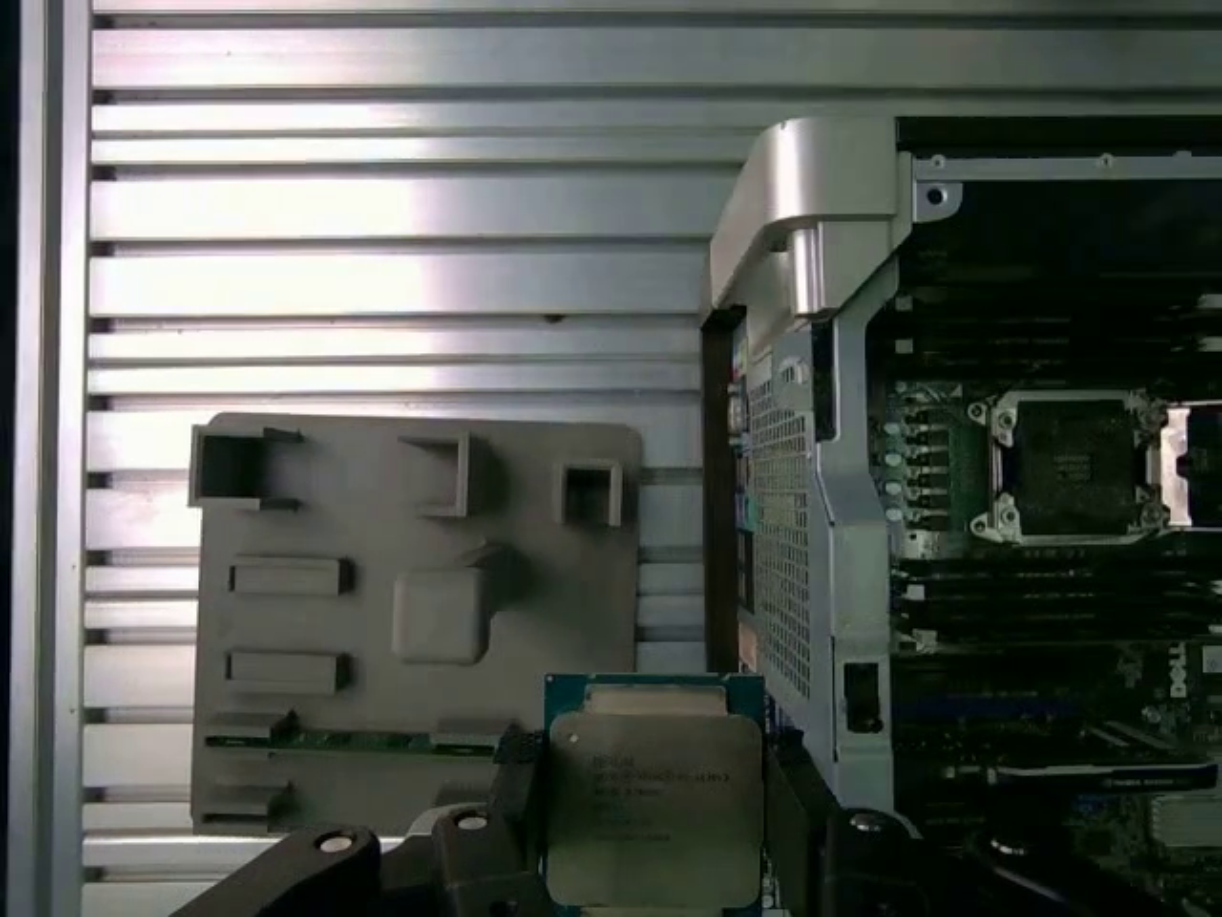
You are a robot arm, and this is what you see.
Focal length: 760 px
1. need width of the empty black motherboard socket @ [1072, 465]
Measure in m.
about 0.064 m
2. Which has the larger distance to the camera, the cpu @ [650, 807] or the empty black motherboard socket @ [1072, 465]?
the empty black motherboard socket
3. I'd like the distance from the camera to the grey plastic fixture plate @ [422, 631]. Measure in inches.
about 9.4 in
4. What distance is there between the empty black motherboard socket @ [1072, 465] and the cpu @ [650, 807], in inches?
about 12.4 in
